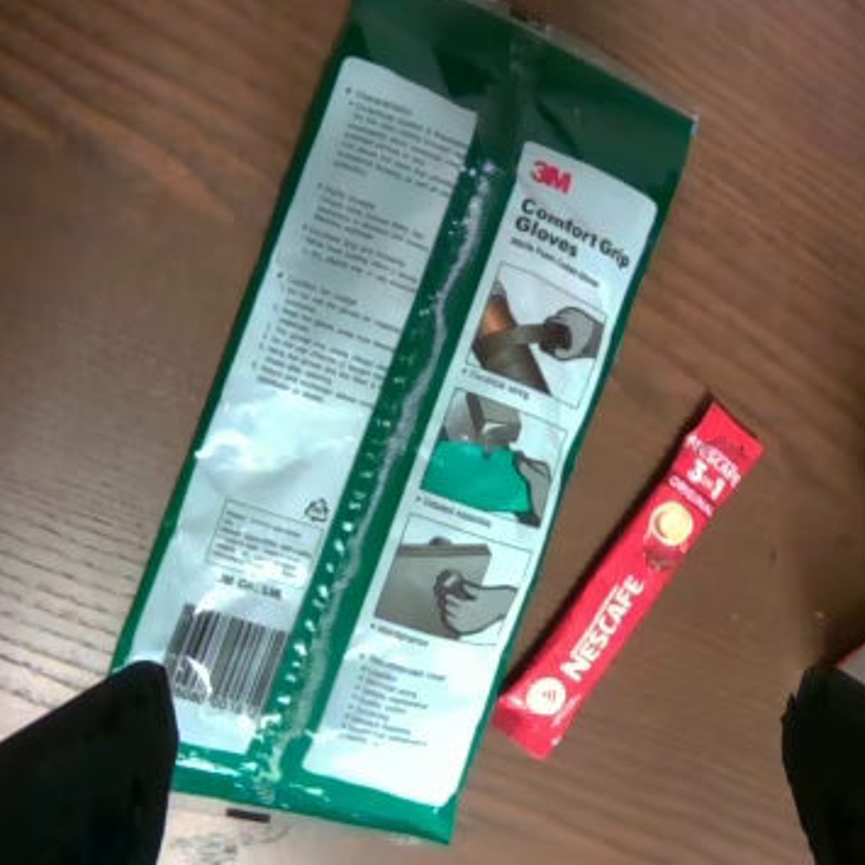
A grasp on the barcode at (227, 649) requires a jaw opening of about 1.4 in.
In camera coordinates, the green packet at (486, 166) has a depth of 11.1 in.
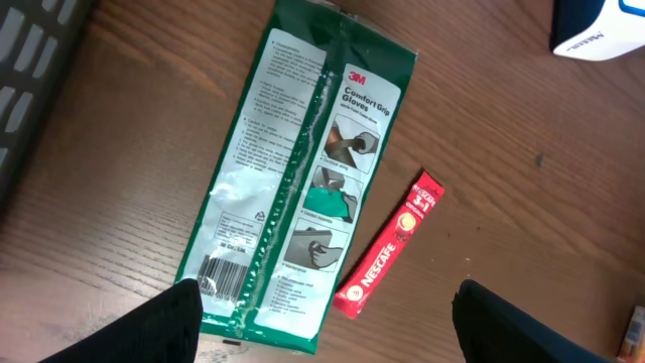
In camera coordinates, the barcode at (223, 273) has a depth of 10.6 in.
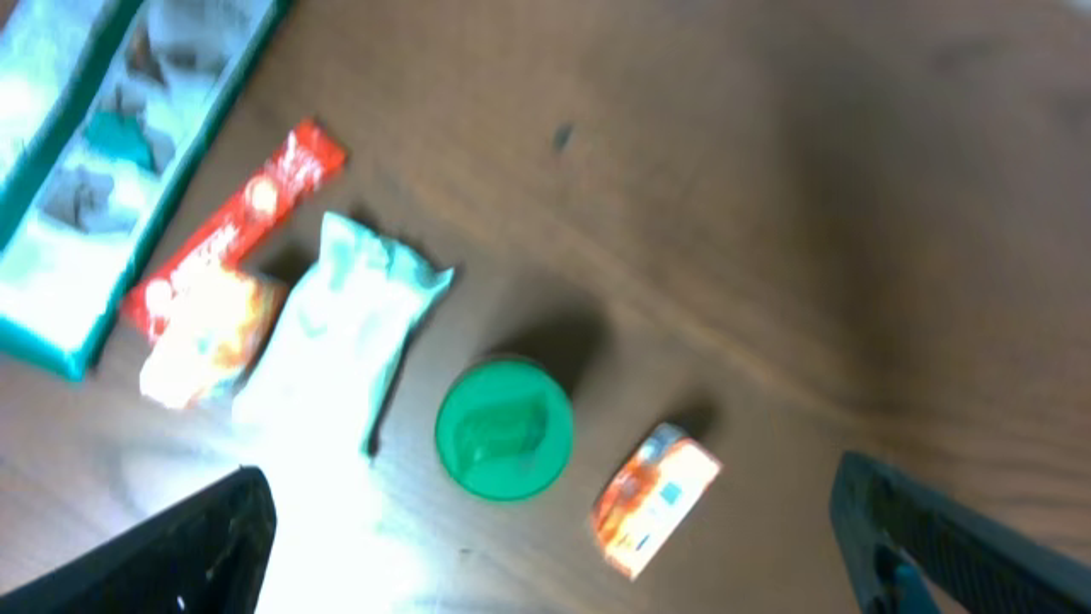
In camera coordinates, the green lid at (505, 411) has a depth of 10.1 in.
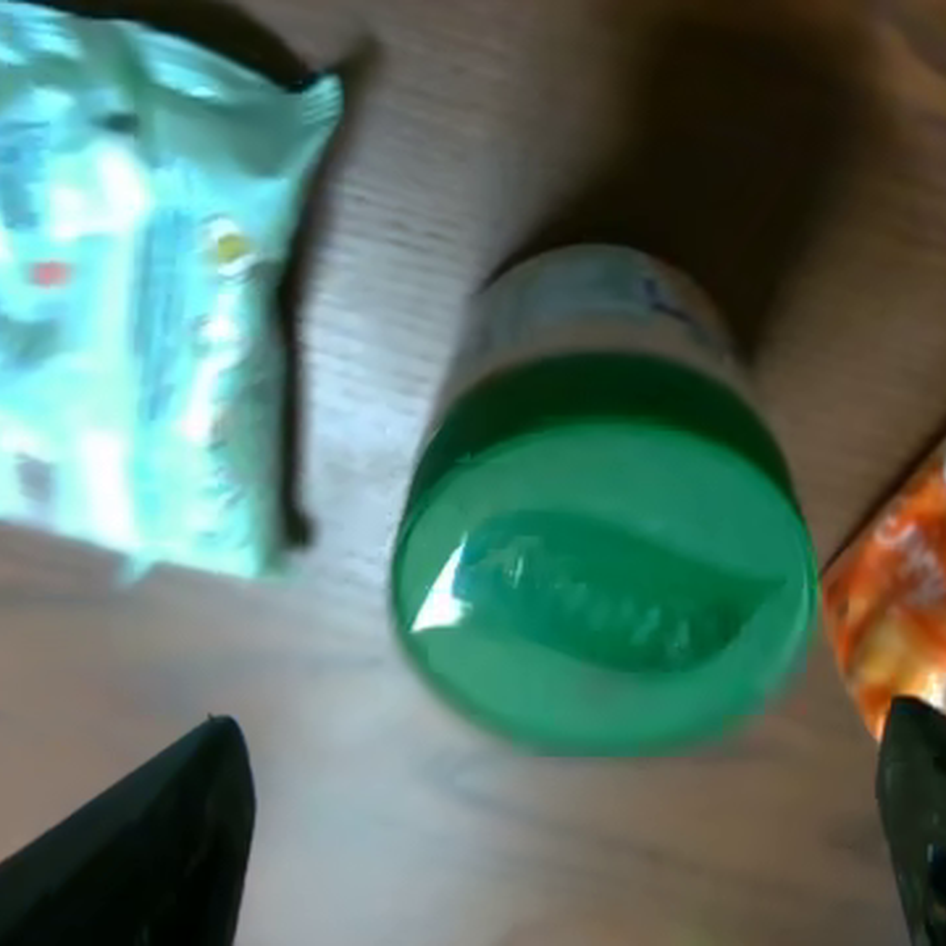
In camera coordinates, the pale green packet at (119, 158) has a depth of 6.2 in.
